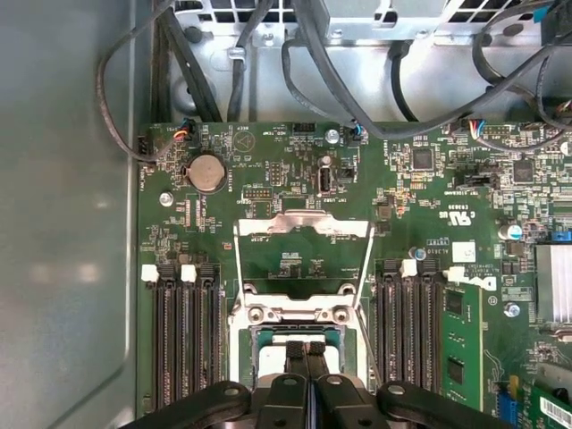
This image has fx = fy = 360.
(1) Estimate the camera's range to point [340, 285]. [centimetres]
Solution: Around 19.9 cm.
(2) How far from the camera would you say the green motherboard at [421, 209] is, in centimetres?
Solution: 20.1 cm.
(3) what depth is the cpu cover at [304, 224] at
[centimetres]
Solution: The depth is 19.8 cm.
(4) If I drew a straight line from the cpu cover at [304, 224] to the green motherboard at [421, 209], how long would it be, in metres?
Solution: 0.067 m
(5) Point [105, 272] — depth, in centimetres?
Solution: Its depth is about 17.1 cm.
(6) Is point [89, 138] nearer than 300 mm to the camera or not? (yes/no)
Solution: Yes
